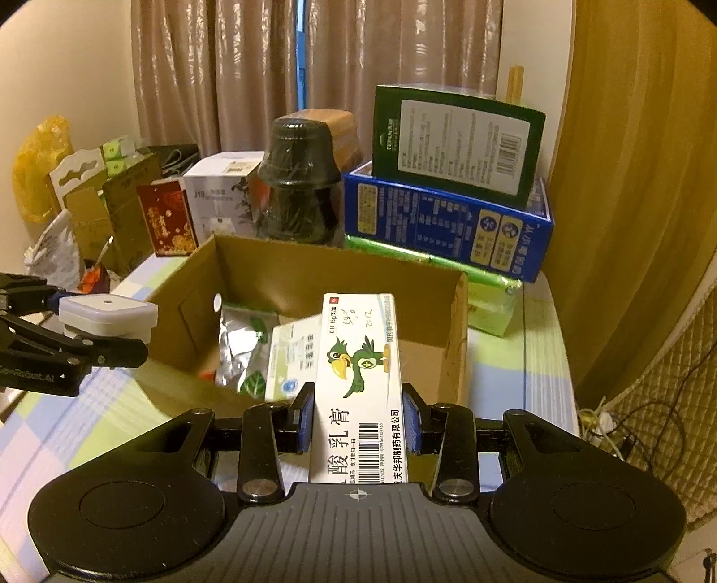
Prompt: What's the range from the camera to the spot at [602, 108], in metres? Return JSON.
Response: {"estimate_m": 0.373}

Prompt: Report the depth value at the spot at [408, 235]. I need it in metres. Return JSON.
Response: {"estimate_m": 0.437}

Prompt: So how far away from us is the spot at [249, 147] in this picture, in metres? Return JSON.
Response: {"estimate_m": 1.424}

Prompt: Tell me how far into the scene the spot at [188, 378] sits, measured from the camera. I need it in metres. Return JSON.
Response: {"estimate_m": 0.246}

